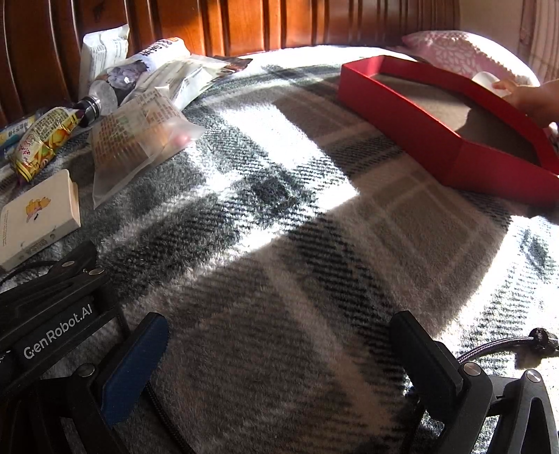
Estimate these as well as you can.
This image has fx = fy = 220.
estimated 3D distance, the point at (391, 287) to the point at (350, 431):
0.080 metres
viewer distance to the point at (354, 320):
0.110 metres
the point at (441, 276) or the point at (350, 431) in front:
the point at (350, 431)
